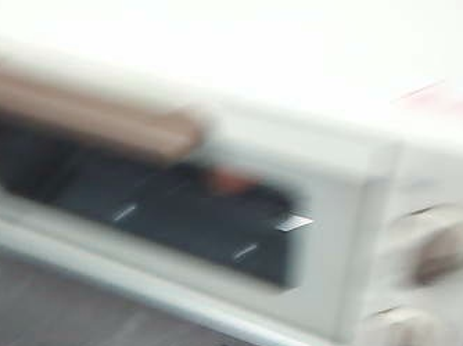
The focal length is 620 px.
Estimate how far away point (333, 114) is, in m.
0.255
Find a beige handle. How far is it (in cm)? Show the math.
Pixel: (164, 137)
Endpoints: (70, 136), (82, 93)
Apparent size = √((82 − 70)² + (136 − 93)²) = 45 px
True size ≈ 2.1 cm
Distance = focal length × true size ÷ apparent size = 620 × 2.1 ÷ 45 = 28.9 cm
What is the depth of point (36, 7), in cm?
32.8
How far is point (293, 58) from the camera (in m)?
0.281
